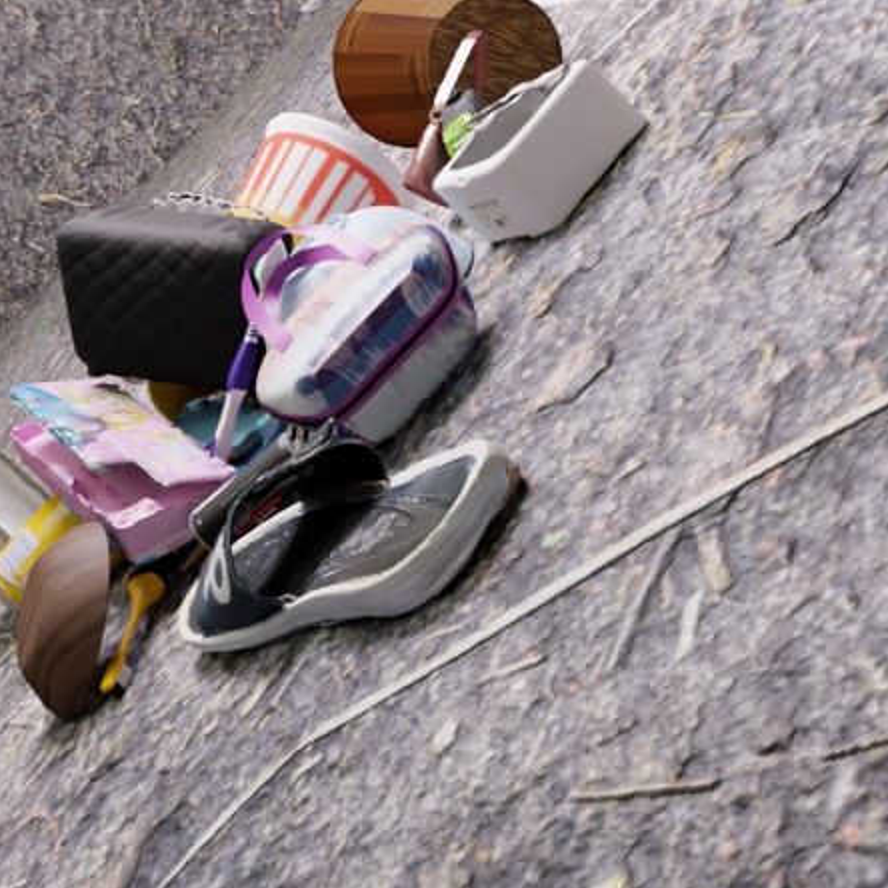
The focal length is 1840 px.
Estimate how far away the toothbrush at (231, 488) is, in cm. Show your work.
Edge pixels: (278, 423), (203, 542)
Real size across the view: about 8.8 cm
Size in the image = sqrt((278 - 203)^2 + (542 - 423)^2) = 141 px
Depth = focal length * real size / size in the image = 1840 * 8.8 / 141 = 114.8 cm
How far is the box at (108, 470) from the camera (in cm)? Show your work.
Edge pixels: (10, 390), (189, 528)
Real size across the view: about 14.6 cm
Size in the image = sqrt((189 - 10)^2 + (528 - 390)^2) = 226 px
Depth = focal length * real size / size in the image = 1840 * 14.6 / 226 = 118.9 cm
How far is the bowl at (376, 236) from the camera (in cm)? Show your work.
Edge pixels: (254, 283), (458, 233)
Real size across the view: about 13.3 cm
Size in the image = sqrt((458 - 254)^2 + (283 - 233)^2) = 210 px
Depth = focal length * real size / size in the image = 1840 * 13.3 / 210 = 116.5 cm
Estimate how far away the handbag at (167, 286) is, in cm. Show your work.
Edge pixels: (59, 228), (281, 228)
Real size across the view: about 15.1 cm
Size in the image = 281 - 59 = 222 px
Depth = focal length * real size / size in the image = 1840 * 15.1 / 222 = 125.2 cm
